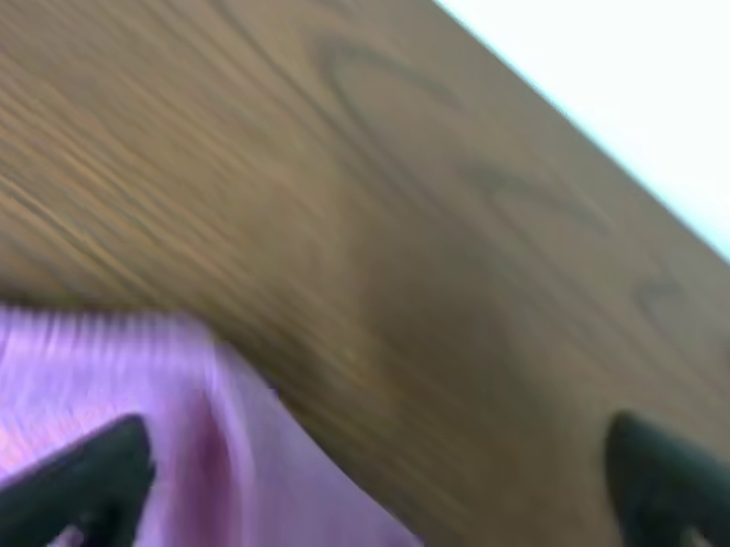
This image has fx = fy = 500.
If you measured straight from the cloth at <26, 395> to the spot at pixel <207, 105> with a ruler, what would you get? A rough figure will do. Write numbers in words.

One hundred thirty-five millimetres

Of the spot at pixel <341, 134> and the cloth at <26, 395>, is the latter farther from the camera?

No

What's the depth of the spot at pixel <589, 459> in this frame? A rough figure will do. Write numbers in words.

Two hundred forty-seven millimetres

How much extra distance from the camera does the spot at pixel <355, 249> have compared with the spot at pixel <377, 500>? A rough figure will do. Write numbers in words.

Thirty-three millimetres

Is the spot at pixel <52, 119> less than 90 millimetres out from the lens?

No

